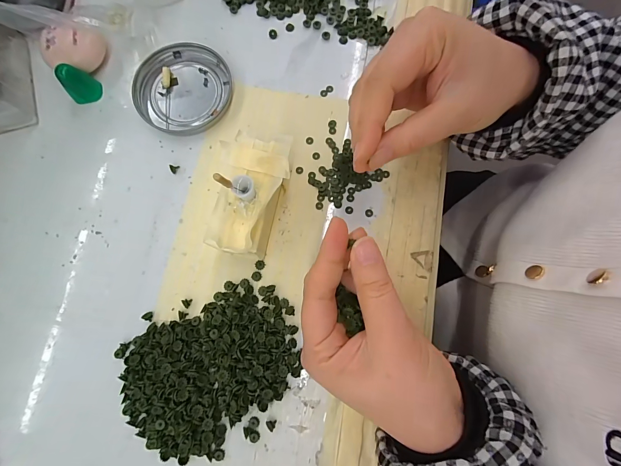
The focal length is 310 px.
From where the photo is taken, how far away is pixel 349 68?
26.5 cm

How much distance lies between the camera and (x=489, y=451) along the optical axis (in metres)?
0.153

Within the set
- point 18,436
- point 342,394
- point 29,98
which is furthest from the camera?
point 29,98

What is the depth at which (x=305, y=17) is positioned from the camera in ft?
0.897

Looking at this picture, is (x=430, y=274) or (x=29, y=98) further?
(x=29, y=98)

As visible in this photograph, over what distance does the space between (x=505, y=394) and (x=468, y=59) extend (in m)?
0.192

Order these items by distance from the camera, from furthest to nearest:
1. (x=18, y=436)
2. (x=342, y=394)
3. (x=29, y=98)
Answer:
(x=29, y=98)
(x=18, y=436)
(x=342, y=394)

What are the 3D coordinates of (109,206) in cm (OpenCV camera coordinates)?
(-15.8, -2.1, 24.8)

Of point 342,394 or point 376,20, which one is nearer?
point 342,394

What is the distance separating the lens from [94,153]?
25.8 cm

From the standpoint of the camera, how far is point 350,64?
10.48 inches

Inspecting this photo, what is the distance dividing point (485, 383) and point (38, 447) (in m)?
0.303

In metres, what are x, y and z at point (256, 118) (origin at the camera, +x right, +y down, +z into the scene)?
(-0.045, -0.094, 0.259)

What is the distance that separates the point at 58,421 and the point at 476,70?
354 millimetres

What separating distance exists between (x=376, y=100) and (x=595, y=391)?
18.8 cm

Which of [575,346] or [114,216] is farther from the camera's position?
[114,216]

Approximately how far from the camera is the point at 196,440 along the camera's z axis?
0.207m

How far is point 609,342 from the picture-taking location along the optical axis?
0.544ft

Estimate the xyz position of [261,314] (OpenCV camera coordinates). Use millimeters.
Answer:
(-35, 58, 224)

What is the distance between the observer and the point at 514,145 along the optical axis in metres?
0.211

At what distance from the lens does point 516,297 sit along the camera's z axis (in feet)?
0.718

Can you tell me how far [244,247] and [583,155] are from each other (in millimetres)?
238

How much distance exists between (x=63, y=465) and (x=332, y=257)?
9.37 inches
